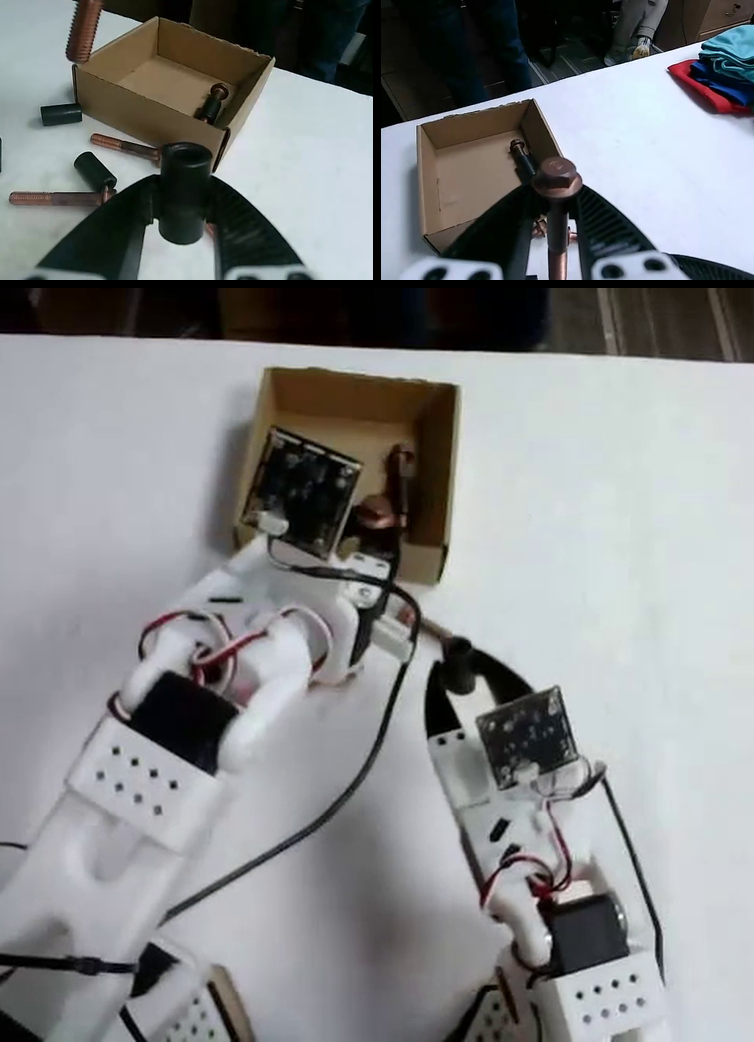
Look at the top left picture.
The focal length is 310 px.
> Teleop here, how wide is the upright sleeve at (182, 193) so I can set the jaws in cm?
Approximately 1.8 centimeters.
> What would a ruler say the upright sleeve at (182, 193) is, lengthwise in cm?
Maybe 4.4 centimeters.
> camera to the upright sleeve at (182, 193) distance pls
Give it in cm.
It's about 12.2 centimeters away.
